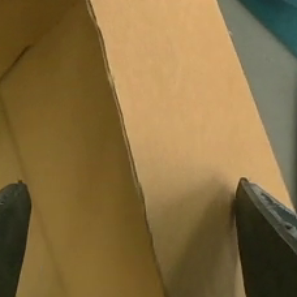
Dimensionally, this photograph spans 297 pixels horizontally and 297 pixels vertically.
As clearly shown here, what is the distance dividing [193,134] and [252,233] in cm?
3.2

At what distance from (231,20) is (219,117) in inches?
16.60

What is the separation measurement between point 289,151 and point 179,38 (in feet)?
1.393

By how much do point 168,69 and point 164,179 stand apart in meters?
0.032

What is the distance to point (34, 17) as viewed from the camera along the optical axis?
0.250 meters

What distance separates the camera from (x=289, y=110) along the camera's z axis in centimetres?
57.0

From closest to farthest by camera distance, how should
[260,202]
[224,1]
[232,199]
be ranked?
[260,202] < [232,199] < [224,1]

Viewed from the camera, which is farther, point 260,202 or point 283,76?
point 283,76

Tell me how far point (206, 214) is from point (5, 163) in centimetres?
21.5

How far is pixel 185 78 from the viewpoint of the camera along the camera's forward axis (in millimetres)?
148

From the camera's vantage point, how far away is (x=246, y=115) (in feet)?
0.528

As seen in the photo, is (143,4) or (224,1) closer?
(143,4)

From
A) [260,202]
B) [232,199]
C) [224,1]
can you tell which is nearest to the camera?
[260,202]

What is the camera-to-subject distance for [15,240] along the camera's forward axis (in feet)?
0.440

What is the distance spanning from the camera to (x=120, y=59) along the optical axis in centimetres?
13.5

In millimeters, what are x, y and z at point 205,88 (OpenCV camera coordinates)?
(17, -18, 152)

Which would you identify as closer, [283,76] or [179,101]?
[179,101]

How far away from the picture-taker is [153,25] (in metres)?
0.145

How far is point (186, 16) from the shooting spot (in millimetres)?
155

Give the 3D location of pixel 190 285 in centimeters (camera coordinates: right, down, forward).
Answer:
(1.1, 3.5, 13.2)

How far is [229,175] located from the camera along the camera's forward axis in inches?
5.89

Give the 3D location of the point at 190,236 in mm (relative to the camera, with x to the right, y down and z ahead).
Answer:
(11, 23, 136)

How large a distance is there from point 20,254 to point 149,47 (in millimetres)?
67
